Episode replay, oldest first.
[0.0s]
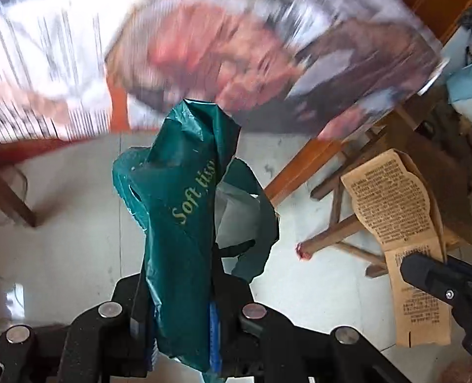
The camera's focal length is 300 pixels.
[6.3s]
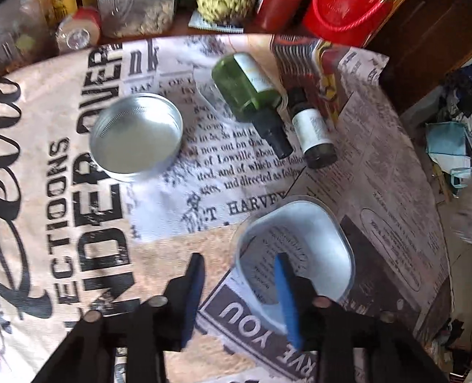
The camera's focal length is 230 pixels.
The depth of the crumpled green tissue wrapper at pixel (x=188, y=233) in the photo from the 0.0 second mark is 94 mm.
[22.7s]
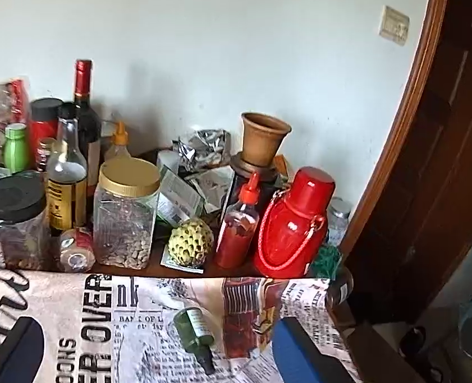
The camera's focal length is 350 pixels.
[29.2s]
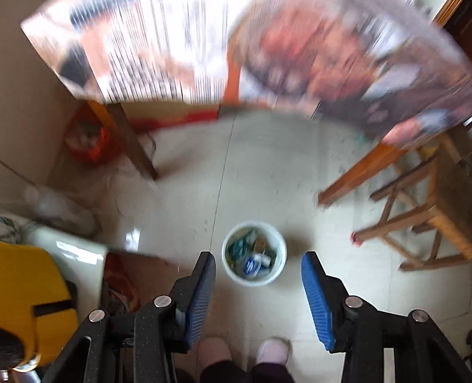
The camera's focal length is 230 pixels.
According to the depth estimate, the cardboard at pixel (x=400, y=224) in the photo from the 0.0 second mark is 163 mm from the camera.
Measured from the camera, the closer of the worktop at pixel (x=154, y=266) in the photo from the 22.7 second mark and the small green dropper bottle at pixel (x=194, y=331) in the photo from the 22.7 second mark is the small green dropper bottle.
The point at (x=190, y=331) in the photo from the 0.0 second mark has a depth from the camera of 83 mm.
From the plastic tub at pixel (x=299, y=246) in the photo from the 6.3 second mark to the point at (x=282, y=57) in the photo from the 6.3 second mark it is 224 mm.
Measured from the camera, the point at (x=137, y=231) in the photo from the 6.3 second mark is 145 mm away.
